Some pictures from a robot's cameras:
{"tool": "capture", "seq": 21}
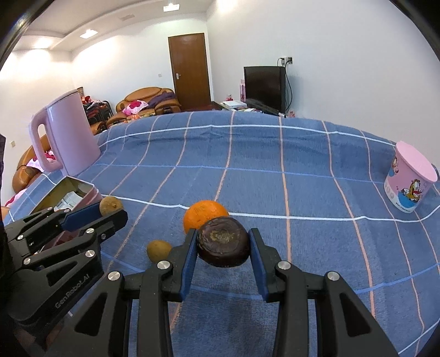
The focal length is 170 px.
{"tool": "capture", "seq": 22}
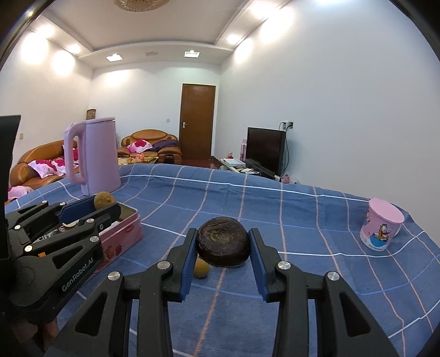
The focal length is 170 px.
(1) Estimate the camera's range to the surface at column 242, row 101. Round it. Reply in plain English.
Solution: The camera is 260 cm from the surface at column 242, row 101.
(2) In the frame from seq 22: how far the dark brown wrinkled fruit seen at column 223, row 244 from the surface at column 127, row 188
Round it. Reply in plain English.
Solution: 44 cm or so.
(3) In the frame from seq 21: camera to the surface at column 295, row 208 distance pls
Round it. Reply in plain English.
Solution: Approximately 19 cm.
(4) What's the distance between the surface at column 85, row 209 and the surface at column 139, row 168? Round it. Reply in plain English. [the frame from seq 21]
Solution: Looks like 18 cm.
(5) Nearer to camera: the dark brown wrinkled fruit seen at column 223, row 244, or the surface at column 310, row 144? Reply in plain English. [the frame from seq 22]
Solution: The dark brown wrinkled fruit seen at column 223, row 244, by the look of it.
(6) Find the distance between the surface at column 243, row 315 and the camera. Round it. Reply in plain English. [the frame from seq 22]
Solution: Estimated at 15 cm.
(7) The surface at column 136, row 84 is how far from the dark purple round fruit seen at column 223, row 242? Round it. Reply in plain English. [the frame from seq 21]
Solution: Estimated: 439 cm.
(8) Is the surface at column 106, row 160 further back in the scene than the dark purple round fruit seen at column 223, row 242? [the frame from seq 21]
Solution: yes
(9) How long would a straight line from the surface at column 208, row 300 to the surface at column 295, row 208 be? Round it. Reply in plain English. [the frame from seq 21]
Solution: It comes to 14 cm.
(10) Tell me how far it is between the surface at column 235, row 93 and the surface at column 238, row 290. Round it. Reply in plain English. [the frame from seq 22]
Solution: About 336 cm.
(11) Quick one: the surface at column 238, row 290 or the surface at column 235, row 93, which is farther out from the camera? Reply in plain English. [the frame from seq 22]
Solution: The surface at column 235, row 93.
